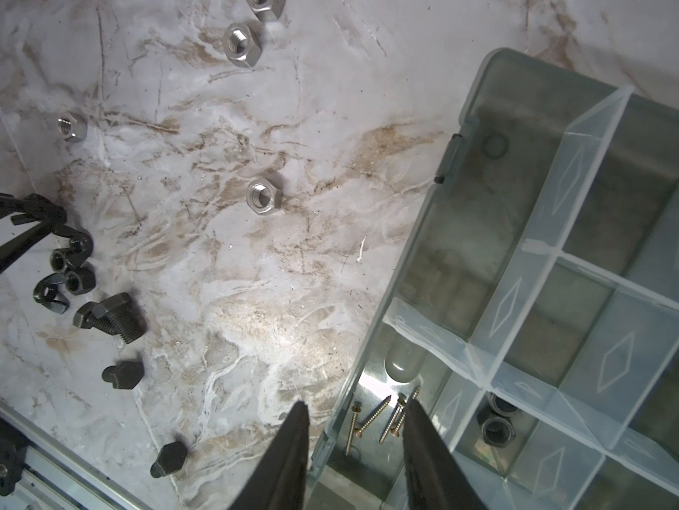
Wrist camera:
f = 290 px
Q: Quick one: the spot at (325, 417) nearer the lens than the spot at (137, 312)? Answer yes or no.
A: yes
Q: depth check: the spot at (459, 206) beyond the spot at (100, 400)? Answer yes or no.
A: no
Q: I'd like to know the distance between the spot at (620, 424) and the spot at (244, 64). I need it in cm. Reply in plain English.
A: Going straight from the spot at (620, 424) to the spot at (244, 64) covers 30.9 centimetres.
Q: How far off is the spot at (100, 400) from the spot at (652, 237)? I need it in cm. Reply in plain English.
A: The actual distance between the spot at (652, 237) and the spot at (100, 400) is close to 47.0 centimetres.
Q: What's the distance to the spot at (652, 237) from the camera position? I need it in cm. Reply in plain English.
A: From the lens, the spot at (652, 237) is about 15.9 centimetres away.
Q: Range to the spot at (244, 64)? I need it in cm. Reply in plain English.
A: The distance between the lens and the spot at (244, 64) is 22.1 centimetres.
